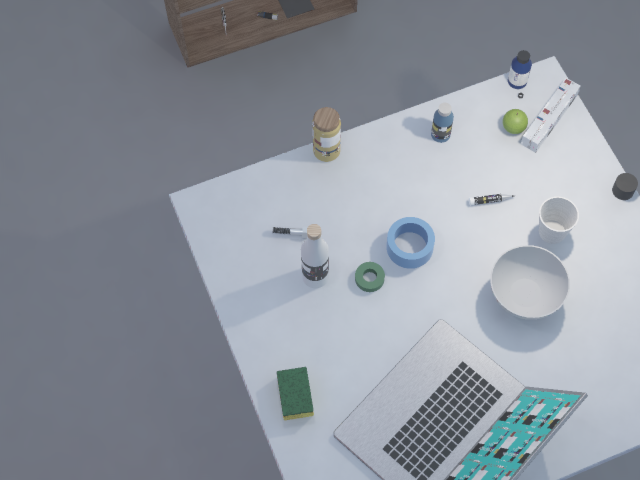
**Estimate the roll of tape located at (366,269)'s real width, not how big it looks in the image.**
6 cm

**Using depth, how far is the box located at (550,115) from the bottle located at (442,123)?**
27 cm

**Based on this photo, what's the distance between the roll of tape located at (366,269) and the laptop located at (453,415)?**
38 cm

